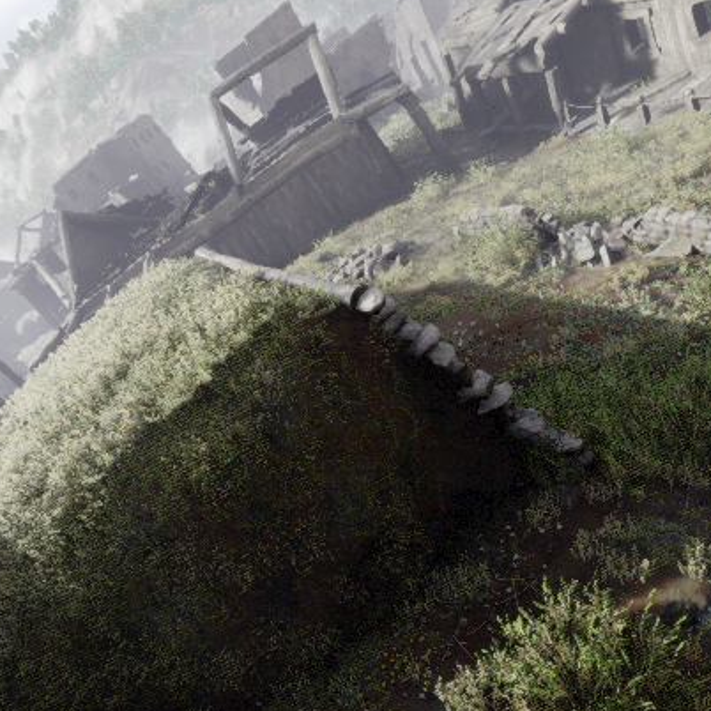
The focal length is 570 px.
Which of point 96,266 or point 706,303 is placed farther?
point 96,266

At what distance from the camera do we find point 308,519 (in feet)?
18.6

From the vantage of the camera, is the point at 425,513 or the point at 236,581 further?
the point at 425,513

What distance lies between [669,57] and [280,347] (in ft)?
58.8

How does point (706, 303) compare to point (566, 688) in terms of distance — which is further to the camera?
point (706, 303)

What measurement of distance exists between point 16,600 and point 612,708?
5423 millimetres

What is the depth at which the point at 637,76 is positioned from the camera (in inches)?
770

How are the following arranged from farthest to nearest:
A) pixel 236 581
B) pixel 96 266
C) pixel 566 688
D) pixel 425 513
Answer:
pixel 96 266
pixel 425 513
pixel 236 581
pixel 566 688

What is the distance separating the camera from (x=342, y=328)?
6.03 m

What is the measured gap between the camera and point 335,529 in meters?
5.71

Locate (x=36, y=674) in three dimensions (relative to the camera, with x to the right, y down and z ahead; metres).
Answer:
(-3.16, 3.16, 5.09)

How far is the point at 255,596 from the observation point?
548 cm

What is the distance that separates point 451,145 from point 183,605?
26.3 meters

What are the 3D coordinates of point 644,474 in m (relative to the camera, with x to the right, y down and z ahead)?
(2.97, 1.26, 6.02)

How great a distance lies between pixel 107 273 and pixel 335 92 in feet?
46.3

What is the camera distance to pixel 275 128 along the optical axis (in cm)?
2929

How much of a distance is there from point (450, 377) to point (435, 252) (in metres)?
9.31

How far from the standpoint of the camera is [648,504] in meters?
5.81

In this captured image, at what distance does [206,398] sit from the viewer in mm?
6013

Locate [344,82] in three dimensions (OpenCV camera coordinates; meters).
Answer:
(-1.12, -20.92, 46.22)

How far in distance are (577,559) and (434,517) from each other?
1.43 metres

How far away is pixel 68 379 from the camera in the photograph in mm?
7698

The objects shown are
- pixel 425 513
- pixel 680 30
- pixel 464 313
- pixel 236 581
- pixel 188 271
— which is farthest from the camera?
pixel 680 30
